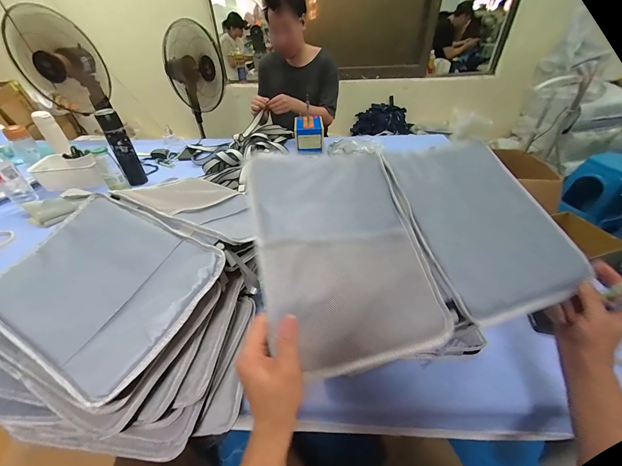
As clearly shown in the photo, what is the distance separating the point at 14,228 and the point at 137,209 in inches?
28.53

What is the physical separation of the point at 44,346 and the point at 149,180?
86.8 cm

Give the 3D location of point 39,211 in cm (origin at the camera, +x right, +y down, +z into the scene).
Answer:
(-89.2, -7.1, 85.6)

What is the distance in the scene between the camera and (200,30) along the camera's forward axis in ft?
4.672

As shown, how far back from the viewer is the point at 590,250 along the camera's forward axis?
3.512 feet

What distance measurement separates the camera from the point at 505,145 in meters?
1.918

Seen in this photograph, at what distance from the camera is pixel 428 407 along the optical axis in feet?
1.417

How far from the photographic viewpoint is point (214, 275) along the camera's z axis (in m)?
0.366

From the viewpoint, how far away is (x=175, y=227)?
413mm

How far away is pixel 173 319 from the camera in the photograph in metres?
0.332

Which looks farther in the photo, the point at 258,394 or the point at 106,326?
the point at 106,326

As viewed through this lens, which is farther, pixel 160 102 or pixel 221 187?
pixel 160 102

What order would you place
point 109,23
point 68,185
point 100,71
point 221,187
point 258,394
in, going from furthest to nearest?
point 109,23
point 100,71
point 68,185
point 221,187
point 258,394

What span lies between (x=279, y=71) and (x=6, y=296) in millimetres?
1501

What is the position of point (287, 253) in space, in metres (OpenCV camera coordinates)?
(-0.027, 0.024, 0.303)

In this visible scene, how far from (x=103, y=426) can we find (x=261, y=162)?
36.8cm

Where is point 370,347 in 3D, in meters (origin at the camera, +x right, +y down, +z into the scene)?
(0.068, 0.132, 0.300)

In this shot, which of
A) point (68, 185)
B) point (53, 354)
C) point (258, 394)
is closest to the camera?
point (258, 394)

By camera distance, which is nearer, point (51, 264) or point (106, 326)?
point (106, 326)

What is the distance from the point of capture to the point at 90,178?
98.9cm

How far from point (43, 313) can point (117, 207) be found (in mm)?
176

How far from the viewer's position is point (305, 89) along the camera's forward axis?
148.1 centimetres

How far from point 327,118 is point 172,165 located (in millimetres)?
832
